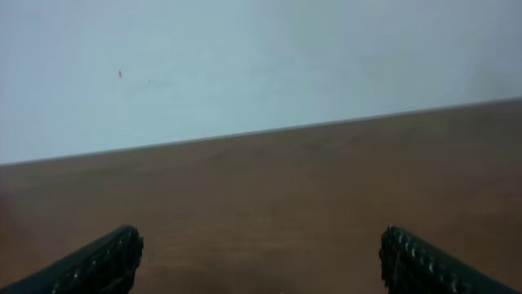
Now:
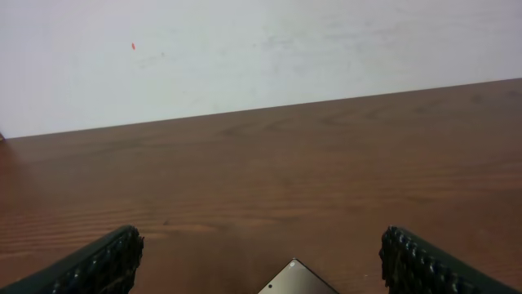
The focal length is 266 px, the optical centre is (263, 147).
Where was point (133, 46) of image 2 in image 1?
[119, 74]
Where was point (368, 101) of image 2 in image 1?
[353, 125]
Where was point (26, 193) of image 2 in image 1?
[2, 226]
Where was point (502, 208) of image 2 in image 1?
[482, 236]
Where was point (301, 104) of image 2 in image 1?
[288, 129]
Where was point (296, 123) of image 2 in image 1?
[283, 148]
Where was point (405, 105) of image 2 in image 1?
[388, 130]
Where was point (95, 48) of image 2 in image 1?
[82, 75]
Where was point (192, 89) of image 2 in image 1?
[179, 114]
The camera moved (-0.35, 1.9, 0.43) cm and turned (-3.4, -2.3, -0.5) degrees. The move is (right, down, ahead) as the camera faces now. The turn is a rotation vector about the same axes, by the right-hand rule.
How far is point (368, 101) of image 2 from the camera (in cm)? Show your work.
Match in image 1: (353, 125)
Lens distortion: small
Corrected for the turn = (353, 125) rotated by (3.4, 2.3, 0.5) degrees = (366, 109)
Shift in y = 109 - 101 = 8 px, too small to triangulate
Estimated depth: about 59.9 cm
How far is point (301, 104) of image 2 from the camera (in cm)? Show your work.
Match in image 1: (288, 129)
Lens distortion: small
Corrected for the turn = (288, 129) rotated by (3.4, 2.3, 0.5) degrees = (299, 113)
Shift in y = 113 - 104 = 9 px, too small to triangulate
Estimated depth: about 61.4 cm
